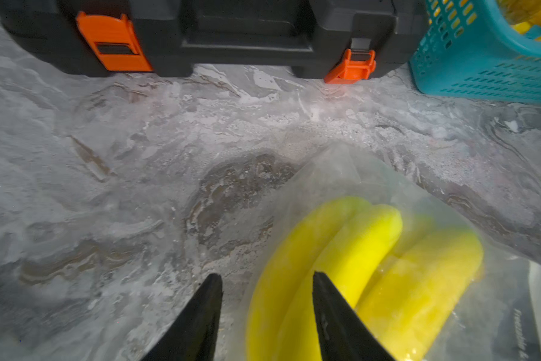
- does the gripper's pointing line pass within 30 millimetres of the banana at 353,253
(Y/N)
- N.
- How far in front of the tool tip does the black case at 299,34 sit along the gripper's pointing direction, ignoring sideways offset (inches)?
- The black case at 299,34 is 6.7 inches ahead.
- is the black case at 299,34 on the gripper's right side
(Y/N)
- Y.
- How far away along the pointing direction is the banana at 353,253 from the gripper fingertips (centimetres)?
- The banana at 353,253: 2.3 centimetres.
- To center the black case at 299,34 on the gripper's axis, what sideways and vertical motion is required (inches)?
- It's 1.2 inches to the right and 4.3 inches up in the gripper's frame.
